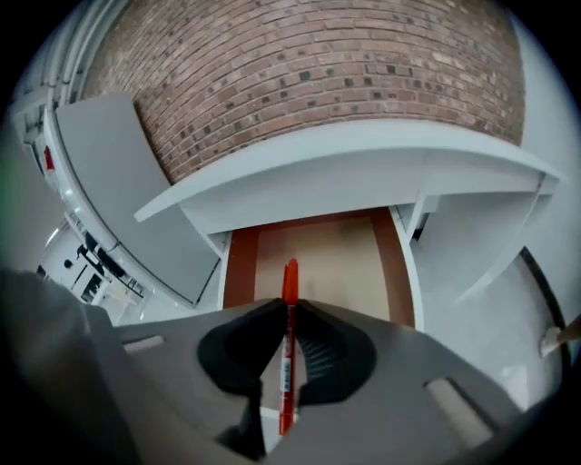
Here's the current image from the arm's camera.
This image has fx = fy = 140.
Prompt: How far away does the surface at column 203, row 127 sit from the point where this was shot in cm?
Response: The depth of the surface at column 203, row 127 is 56.6 centimeters.

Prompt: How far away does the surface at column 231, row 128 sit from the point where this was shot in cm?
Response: The depth of the surface at column 231, row 128 is 57.2 centimeters.

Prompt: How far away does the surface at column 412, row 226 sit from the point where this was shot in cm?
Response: The depth of the surface at column 412, row 226 is 15.7 centimeters.

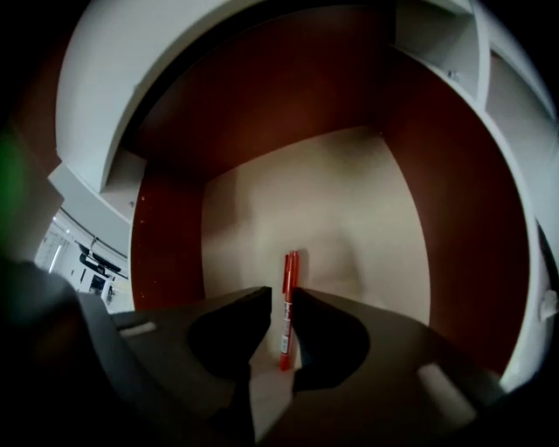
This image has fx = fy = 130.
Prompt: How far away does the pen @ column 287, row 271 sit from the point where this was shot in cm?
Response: The depth of the pen @ column 287, row 271 is 12.3 centimeters.

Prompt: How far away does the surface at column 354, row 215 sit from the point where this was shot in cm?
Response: The depth of the surface at column 354, row 215 is 12.6 centimeters.

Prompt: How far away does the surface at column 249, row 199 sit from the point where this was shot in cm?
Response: The depth of the surface at column 249, row 199 is 16.7 centimeters.

